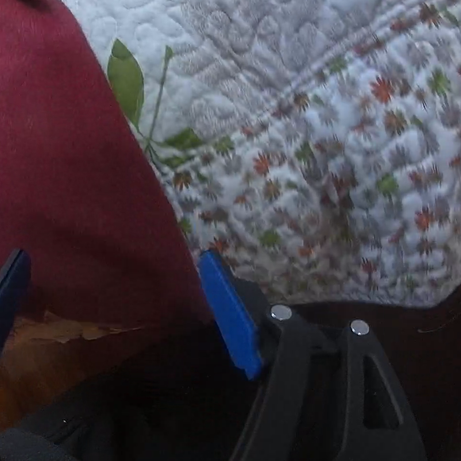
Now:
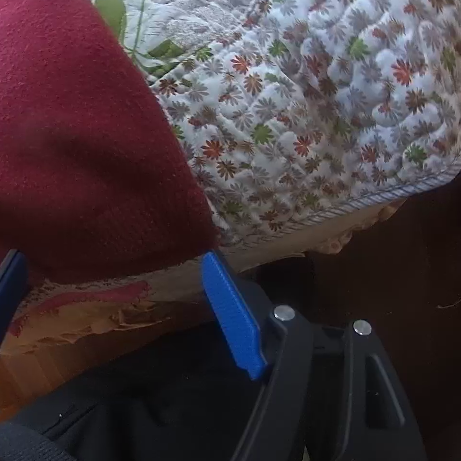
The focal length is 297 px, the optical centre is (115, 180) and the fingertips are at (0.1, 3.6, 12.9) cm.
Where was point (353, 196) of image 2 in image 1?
[344, 289]
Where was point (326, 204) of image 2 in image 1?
[318, 289]
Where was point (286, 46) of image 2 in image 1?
[314, 154]
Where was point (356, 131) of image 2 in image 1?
[361, 244]
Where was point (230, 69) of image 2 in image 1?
[250, 169]
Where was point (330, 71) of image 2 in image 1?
[352, 193]
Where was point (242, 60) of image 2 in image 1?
[264, 159]
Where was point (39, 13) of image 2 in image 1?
[43, 80]
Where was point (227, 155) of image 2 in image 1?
[232, 252]
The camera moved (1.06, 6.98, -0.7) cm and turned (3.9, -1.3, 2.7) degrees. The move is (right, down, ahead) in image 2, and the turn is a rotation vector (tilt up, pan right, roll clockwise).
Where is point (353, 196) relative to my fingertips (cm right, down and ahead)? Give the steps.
In image 1: (344, 289)
Lens distortion: too large to triangulate
Depth ≈ 15.0 cm
Right of the camera ≈ 15.8 cm
Down from the camera ≈ 1.0 cm
Offset = (right, down, depth) - fingertips = (15.8, 1.0, 15.0) - (0.1, 3.6, 12.9) = (15.7, -2.6, 2.1) cm
Between the fingers? no
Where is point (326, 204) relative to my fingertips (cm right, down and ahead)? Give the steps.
In image 1: (318, 289)
Lens distortion: too large to triangulate
Depth ≈ 16.8 cm
Right of the camera ≈ 14.6 cm
Down from the camera ≈ 1.6 cm
Offset = (right, down, depth) - fingertips = (14.6, 1.6, 16.8) - (0.1, 3.6, 12.9) = (14.5, -2.0, 3.9) cm
Between the fingers? no
